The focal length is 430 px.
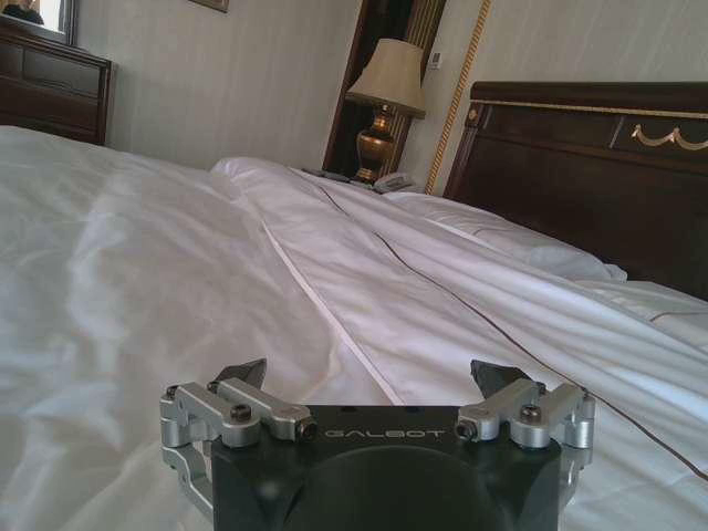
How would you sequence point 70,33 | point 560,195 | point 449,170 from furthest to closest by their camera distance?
1. point 70,33
2. point 449,170
3. point 560,195

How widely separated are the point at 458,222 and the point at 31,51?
2451 mm

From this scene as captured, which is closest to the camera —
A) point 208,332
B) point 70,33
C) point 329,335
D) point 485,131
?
point 208,332

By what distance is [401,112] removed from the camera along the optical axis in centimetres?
231.0

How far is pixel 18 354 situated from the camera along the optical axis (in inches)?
13.89

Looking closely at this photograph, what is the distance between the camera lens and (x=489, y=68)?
1.955 m

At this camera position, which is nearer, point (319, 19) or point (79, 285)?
point (79, 285)

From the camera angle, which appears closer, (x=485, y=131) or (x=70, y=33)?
(x=485, y=131)

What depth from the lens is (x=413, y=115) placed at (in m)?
2.332

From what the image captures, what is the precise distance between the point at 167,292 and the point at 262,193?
0.582 metres

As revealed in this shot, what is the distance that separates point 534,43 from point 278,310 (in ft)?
5.714

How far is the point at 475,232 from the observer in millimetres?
1309

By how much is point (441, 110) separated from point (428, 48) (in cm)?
44.8

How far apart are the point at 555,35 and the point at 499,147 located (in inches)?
17.63

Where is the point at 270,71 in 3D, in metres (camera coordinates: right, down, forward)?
(-0.588, -1.475, 3.225)

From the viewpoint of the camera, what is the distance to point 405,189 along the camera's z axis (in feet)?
6.790

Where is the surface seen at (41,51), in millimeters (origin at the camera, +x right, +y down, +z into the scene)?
(-1652, -1167, 2306)

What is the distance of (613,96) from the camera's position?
1362mm

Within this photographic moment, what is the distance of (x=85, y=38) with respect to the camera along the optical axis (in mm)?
2739

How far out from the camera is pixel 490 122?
185.2cm

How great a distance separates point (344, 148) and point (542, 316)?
3121 millimetres

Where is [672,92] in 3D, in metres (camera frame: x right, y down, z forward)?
(0.912, -0.498, 1.215)

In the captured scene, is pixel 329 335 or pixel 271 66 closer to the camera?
pixel 329 335
